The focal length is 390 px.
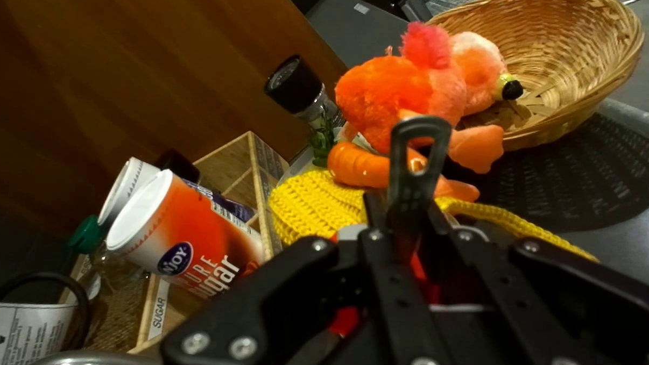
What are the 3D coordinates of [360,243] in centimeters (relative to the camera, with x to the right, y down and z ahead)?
(1.1, 1.9, 12.4)

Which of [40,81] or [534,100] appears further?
[40,81]

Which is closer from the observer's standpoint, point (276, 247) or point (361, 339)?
point (361, 339)

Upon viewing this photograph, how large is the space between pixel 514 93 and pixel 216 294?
1.026ft

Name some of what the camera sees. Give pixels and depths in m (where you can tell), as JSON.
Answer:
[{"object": "plush bird", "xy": [397, 90], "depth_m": 0.305}, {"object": "orange carrot", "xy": [354, 165], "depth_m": 0.331}, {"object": "wooden caddy", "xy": [267, 167], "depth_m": 0.502}, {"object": "sugar canister", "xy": [198, 235], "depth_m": 0.312}, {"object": "wicker basket", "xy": [580, 87]}, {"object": "grey handle", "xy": [413, 193], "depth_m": 0.142}]

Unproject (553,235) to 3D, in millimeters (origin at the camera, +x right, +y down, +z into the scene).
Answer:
(161, 37, 276)

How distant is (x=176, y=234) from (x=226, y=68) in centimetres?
29.0

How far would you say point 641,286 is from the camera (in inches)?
4.02

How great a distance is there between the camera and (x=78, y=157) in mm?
544

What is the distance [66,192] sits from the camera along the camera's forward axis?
0.57 meters

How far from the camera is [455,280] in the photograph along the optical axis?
0.13 metres

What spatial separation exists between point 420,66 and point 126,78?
376 mm

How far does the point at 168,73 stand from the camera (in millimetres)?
508

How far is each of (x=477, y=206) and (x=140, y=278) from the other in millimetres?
334

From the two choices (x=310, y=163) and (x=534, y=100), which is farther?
(x=310, y=163)

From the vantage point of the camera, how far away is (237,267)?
13.19 inches

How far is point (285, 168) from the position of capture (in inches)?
22.62

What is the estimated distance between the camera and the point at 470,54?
349 mm
